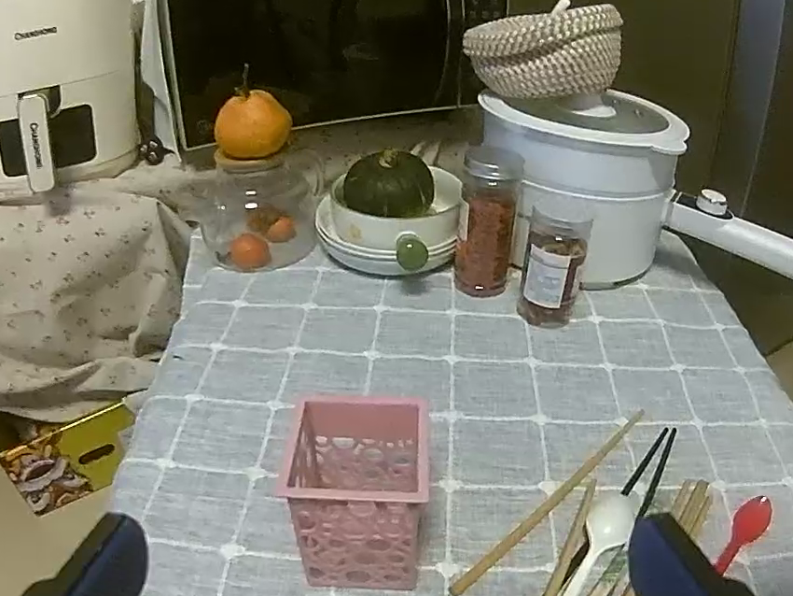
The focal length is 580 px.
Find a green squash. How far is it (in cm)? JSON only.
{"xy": [392, 181], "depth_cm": 58.0}
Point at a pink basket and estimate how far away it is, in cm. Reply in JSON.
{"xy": [355, 472], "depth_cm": 35.9}
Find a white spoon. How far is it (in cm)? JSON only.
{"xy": [609, 522], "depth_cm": 35.3}
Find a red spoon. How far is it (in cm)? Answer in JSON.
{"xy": [749, 522], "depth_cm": 34.4}
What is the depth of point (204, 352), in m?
0.512
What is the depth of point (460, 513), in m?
0.381
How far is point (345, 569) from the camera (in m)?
0.323
